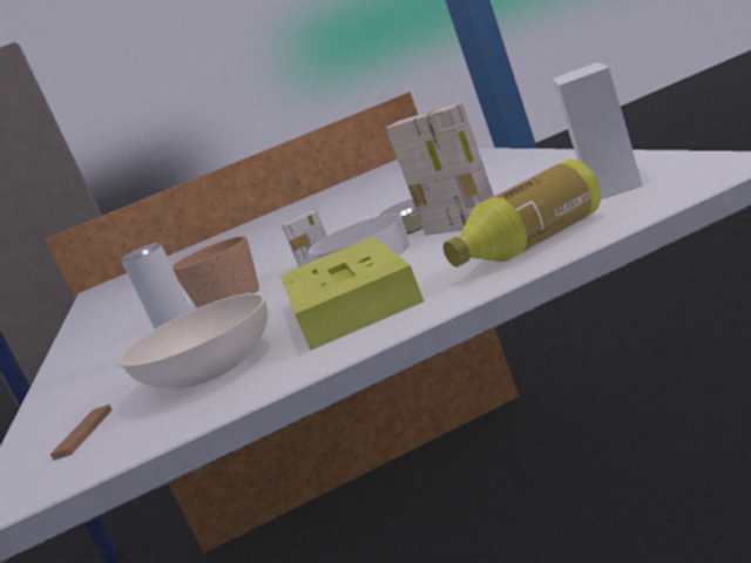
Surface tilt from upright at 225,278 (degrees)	9
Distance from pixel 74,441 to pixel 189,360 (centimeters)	14.2
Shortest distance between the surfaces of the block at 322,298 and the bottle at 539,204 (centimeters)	4.1
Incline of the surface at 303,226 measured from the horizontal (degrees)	90
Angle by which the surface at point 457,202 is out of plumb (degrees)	0
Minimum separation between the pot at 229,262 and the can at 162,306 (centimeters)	6.5
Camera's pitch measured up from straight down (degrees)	75
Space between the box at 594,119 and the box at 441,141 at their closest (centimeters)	11.4
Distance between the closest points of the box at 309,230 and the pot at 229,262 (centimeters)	5.5
